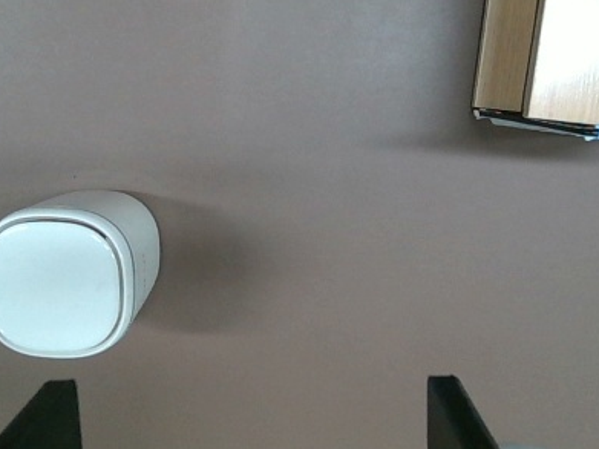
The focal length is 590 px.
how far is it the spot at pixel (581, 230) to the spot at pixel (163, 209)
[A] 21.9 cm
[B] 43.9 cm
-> B
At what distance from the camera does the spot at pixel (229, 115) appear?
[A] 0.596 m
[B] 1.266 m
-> A
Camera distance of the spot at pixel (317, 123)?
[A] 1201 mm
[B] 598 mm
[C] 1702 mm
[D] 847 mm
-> B
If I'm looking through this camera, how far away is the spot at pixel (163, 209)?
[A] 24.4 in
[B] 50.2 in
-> A
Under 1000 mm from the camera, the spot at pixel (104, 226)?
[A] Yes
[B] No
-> A
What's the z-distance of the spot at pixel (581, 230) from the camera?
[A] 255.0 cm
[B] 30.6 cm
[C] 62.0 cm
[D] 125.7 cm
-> C
